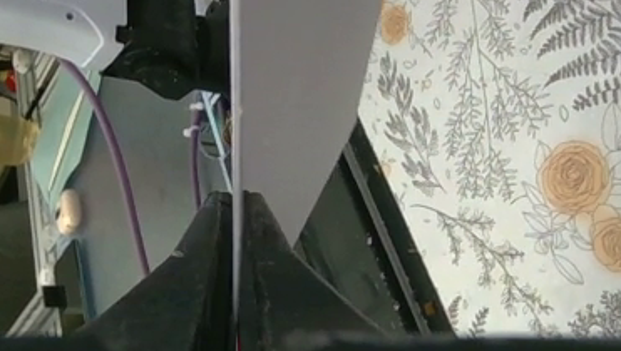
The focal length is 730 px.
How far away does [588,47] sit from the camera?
0.40 metres

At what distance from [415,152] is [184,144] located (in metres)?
0.30

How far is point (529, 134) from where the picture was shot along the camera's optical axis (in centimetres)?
42.7

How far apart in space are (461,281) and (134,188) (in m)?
0.45

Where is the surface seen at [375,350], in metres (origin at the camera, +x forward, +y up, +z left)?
(0.034, -0.008, -0.003)

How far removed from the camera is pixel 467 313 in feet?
1.47

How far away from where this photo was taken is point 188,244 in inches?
4.17

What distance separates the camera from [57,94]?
100.8 cm

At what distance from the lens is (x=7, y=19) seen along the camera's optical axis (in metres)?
0.47

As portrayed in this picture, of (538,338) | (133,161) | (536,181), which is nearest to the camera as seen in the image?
(538,338)

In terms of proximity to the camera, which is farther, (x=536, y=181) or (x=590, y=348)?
(x=536, y=181)

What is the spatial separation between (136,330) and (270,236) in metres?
0.04

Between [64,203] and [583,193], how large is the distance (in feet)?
2.21

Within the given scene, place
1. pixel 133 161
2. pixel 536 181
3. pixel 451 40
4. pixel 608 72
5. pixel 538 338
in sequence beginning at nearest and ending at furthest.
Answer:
pixel 538 338 → pixel 608 72 → pixel 536 181 → pixel 451 40 → pixel 133 161

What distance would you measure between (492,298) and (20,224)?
1.44 meters

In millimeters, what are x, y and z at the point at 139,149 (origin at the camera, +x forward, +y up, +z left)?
(800, 29, 193)

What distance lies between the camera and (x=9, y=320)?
5.203ft

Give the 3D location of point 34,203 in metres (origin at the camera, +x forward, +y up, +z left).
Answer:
(1.045, -0.041, 0.410)

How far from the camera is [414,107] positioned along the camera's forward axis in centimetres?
49.5

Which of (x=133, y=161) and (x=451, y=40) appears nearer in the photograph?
(x=451, y=40)

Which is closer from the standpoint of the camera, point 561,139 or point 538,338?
point 538,338

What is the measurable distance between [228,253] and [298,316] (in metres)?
0.03

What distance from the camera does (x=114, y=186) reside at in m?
0.83
